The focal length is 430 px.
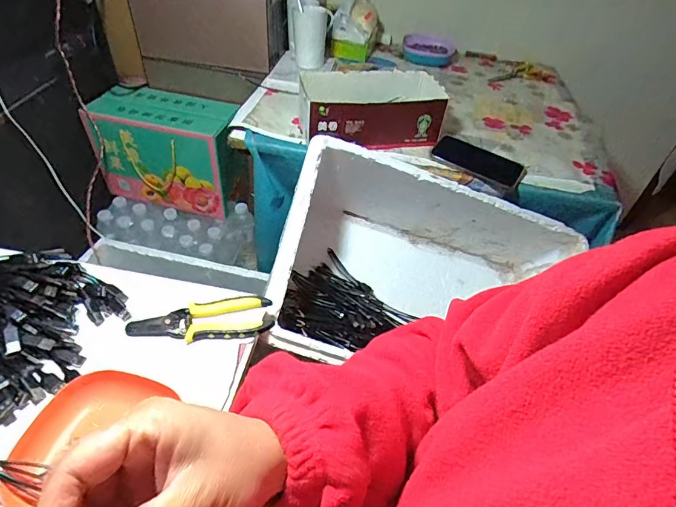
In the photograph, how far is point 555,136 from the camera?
2.949 feet

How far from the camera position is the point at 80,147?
0.98 metres

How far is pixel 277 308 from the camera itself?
57.4 cm

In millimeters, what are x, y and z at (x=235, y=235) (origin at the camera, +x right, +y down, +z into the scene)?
(-272, -49, 1130)

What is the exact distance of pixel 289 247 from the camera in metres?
0.61

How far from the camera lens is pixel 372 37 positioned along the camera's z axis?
103.6 cm

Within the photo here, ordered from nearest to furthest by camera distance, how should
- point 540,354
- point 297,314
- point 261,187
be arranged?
point 540,354 < point 297,314 < point 261,187

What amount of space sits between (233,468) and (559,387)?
0.17m

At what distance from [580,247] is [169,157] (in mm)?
872

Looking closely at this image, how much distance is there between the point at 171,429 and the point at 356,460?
0.336 ft

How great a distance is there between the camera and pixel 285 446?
0.795 ft

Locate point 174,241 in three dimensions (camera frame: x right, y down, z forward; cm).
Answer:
(-39.7, -2.9, 103.4)

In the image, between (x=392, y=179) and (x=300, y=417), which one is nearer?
(x=300, y=417)

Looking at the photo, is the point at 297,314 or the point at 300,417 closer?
the point at 300,417

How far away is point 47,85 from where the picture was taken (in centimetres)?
87.1

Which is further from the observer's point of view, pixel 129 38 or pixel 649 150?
pixel 649 150

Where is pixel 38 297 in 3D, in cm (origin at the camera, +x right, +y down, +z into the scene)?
(-35.4, 5.3, 50.4)

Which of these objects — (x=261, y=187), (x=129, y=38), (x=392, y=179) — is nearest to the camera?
(x=392, y=179)

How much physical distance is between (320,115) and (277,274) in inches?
11.73

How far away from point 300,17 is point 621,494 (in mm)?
999

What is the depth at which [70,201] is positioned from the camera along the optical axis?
0.91 metres

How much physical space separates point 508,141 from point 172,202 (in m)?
0.80

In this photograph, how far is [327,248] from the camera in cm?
82.8
